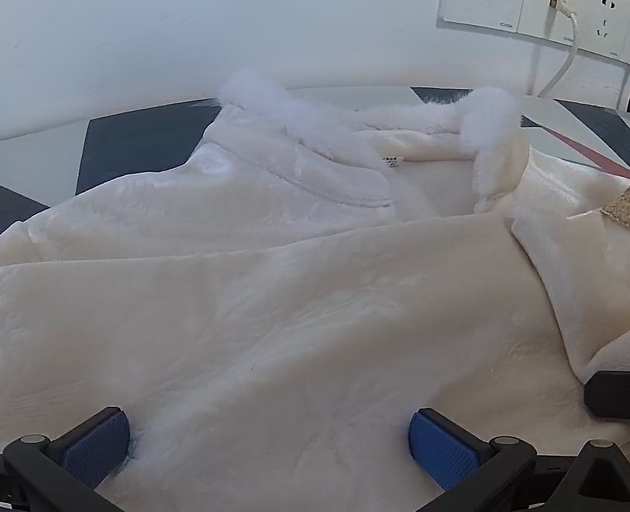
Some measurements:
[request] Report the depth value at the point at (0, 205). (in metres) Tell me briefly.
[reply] Roughly 0.234 m.
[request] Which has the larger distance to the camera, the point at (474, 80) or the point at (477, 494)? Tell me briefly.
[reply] Farther: the point at (474, 80)
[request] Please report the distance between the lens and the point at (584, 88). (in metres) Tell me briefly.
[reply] About 0.424 m.
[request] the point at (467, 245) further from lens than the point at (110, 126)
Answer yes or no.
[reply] No.
